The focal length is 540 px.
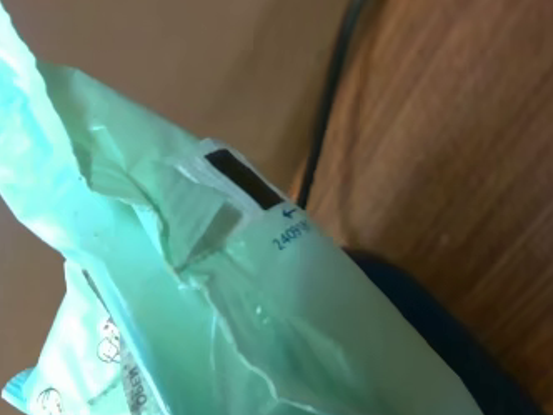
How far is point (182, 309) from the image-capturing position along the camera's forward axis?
7.3cm

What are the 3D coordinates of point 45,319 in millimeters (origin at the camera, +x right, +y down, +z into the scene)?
(-105, 51, 238)

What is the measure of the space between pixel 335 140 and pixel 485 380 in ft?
0.400

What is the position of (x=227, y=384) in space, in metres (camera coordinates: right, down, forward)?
(-0.006, 0.023, 0.068)

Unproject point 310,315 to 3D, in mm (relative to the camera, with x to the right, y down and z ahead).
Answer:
(5, 15, 76)

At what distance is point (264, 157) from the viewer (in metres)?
0.249

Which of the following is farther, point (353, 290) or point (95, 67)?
point (95, 67)

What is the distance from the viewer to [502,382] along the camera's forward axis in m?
0.164

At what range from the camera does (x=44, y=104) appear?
8.5cm

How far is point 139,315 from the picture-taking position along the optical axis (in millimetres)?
73

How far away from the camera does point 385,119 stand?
0.223 m

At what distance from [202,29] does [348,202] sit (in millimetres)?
97

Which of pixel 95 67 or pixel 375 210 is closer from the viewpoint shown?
pixel 95 67

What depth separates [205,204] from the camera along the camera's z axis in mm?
82

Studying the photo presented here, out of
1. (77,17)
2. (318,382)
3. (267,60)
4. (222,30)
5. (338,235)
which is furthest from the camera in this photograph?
(338,235)

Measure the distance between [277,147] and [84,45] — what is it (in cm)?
10.4

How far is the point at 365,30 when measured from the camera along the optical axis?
230 millimetres

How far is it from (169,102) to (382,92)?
86 mm

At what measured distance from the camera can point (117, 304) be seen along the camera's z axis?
0.243 feet

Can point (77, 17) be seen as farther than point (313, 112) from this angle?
No

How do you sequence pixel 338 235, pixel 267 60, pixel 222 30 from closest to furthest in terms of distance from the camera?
1. pixel 222 30
2. pixel 267 60
3. pixel 338 235

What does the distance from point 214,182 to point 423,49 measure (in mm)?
150

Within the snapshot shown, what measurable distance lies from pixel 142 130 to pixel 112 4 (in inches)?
3.68
